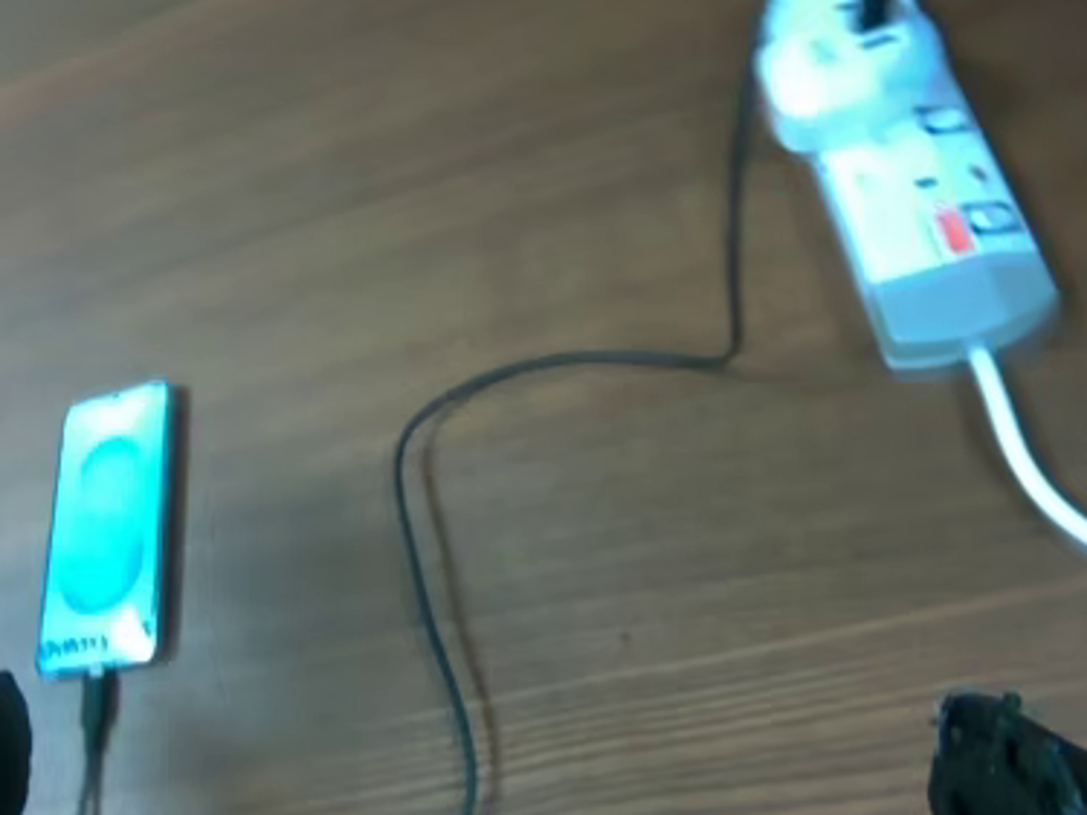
Give me the range from the camera to the phone. I need it in cm. Round it. Write numbers in words. Forty-seven centimetres
Measure the phone for me, longest side. I need it in cm. Round it. Write numbers in words. Fifteen centimetres
